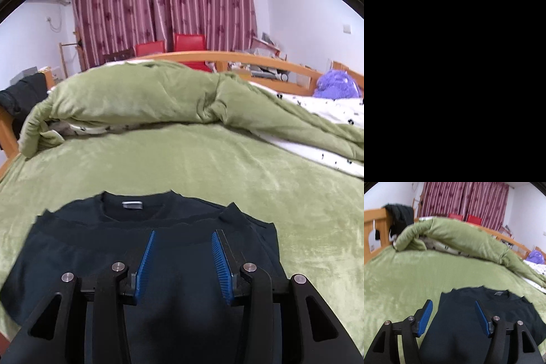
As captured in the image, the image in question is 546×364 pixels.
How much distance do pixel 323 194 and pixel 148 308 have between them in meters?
0.45

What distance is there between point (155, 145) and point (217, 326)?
47.7 cm

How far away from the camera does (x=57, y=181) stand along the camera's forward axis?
0.45 meters

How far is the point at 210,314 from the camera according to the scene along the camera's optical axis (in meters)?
0.18

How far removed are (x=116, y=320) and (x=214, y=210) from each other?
0.29 meters

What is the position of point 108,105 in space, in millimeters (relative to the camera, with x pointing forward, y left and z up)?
(519, 256, 266)

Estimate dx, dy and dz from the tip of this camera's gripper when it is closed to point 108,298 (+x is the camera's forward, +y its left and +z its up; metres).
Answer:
(-0.073, 0.033, -0.004)

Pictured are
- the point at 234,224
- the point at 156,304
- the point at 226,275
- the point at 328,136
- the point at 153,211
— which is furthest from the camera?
the point at 328,136

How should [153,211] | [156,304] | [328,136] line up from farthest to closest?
[328,136], [153,211], [156,304]

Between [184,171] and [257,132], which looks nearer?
[184,171]

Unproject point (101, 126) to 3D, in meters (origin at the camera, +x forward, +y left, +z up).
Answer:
(0.591, 0.309, 0.217)

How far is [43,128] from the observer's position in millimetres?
573

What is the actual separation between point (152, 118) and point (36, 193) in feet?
1.55

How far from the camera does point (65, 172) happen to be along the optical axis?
18.50 inches

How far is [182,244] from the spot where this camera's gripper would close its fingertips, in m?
0.16

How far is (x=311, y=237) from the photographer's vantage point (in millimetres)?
252

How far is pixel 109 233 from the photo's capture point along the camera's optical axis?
0.973 feet

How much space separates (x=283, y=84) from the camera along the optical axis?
863mm

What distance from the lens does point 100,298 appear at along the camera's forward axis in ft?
0.17

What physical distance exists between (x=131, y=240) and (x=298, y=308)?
0.927ft

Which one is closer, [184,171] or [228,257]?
[228,257]

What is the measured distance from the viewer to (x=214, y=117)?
581 mm

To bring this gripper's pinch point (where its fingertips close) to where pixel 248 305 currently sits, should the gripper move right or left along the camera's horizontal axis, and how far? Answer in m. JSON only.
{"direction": "right", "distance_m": 0.024}

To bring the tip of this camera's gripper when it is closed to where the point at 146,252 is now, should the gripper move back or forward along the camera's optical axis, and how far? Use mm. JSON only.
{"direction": "back", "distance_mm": 36}

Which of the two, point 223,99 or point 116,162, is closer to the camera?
point 116,162

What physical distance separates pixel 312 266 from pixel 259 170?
0.856 ft

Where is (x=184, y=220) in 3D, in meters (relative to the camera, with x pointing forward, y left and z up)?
(0.309, -0.004, -0.070)
